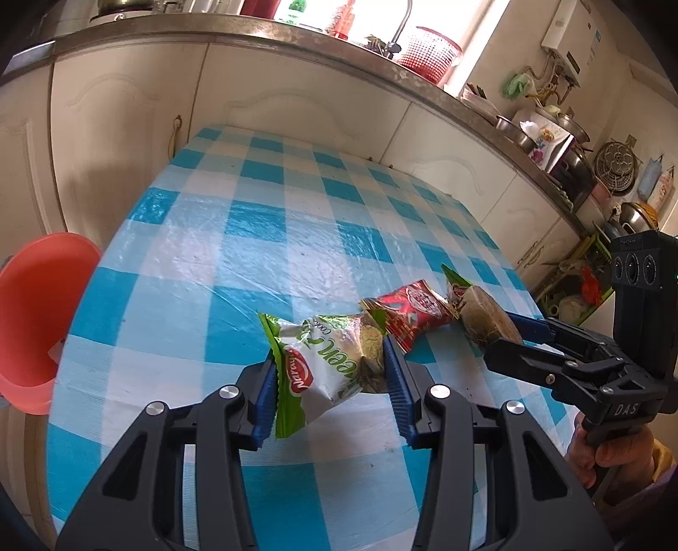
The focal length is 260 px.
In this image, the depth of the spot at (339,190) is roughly 13.6 in.
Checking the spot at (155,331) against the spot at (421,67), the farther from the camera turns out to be the spot at (421,67).
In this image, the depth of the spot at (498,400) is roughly 7.2 in.
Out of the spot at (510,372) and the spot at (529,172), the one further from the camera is the spot at (529,172).
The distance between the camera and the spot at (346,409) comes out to 5.5 in.
